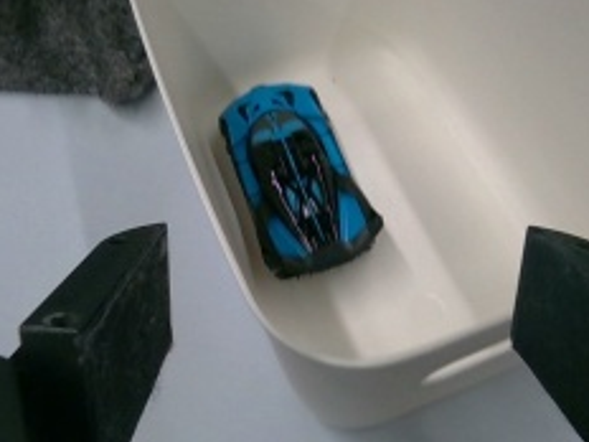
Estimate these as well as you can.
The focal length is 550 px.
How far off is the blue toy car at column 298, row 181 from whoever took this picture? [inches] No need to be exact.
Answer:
About 13 inches.
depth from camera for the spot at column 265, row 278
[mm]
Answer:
About 329 millimetres.
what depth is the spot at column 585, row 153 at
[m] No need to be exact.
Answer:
About 0.28 metres.
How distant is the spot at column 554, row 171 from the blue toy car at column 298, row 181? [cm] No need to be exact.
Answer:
About 14 centimetres.
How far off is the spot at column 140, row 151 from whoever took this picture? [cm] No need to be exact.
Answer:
About 38 centimetres.
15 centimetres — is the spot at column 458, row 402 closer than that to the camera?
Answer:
No.
